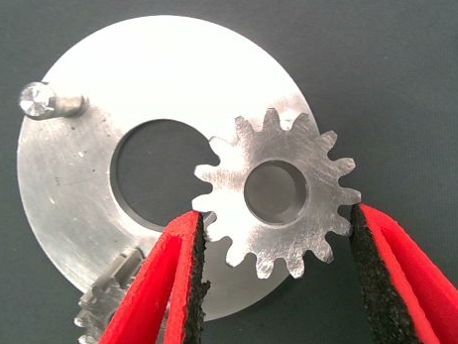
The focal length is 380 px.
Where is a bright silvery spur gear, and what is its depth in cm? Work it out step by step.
Position in the image: (291, 231)
Edges: (237, 133), (321, 260)
Size in pixels = sqrt((321 - 237)^2 + (260 - 133)^2) = 152 px
Real size ≈ 3.6 cm
Depth = focal length * real size / size in pixels = 380 * 3.6 / 152 = 9.0 cm
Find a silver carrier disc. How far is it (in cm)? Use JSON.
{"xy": [189, 71], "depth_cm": 15.9}
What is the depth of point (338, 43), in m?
0.16
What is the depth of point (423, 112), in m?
0.16
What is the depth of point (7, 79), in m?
0.17
